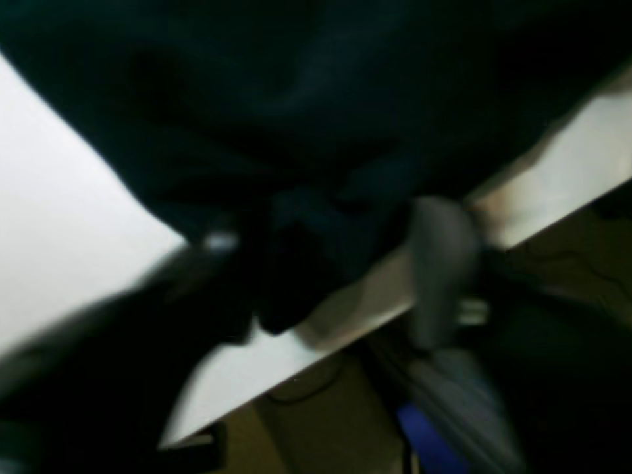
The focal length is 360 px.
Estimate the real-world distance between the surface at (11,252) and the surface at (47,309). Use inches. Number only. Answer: 1.0
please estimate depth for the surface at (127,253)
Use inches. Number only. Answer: 5.5
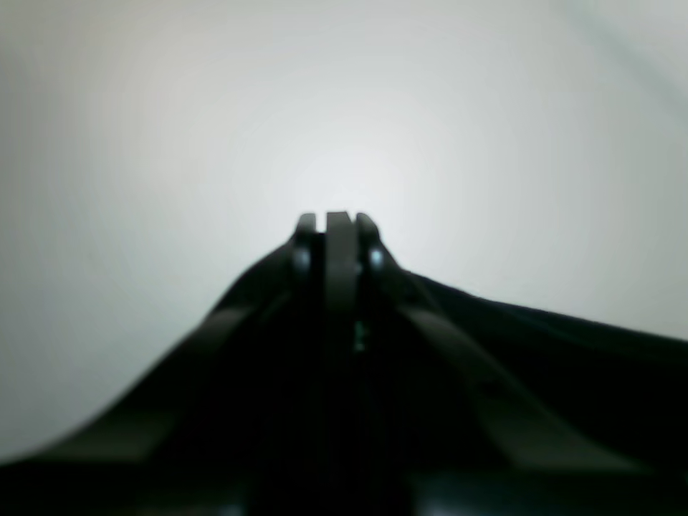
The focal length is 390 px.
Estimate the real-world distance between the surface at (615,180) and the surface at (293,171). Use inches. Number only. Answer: 6.5
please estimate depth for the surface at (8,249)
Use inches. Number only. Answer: 7.0
